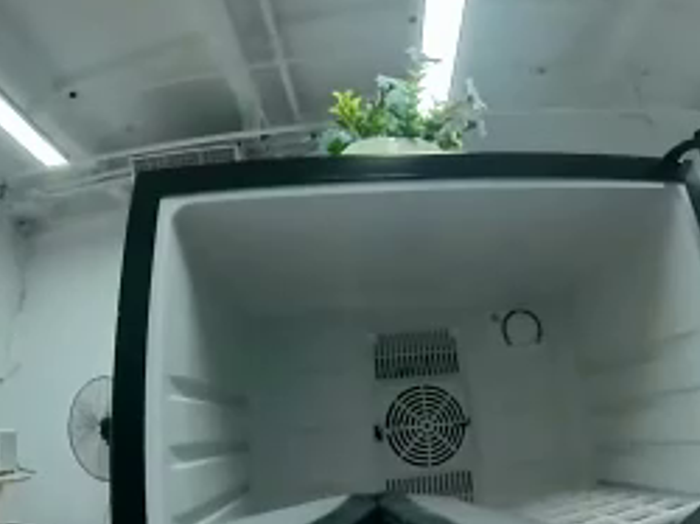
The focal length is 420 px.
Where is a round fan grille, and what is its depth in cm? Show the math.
Position in the image: (427, 421)
Edge pixels: (395, 397), (452, 454)
Size in pixels = √((452 - 395)² + (454 - 397)²) = 81 px
True size ≈ 8.4 cm
Distance = focal length · true size / size in pixels = 420 · 8.4 / 81 = 43.6 cm
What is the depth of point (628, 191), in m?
0.27
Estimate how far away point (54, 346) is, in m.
3.45
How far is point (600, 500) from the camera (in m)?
0.32
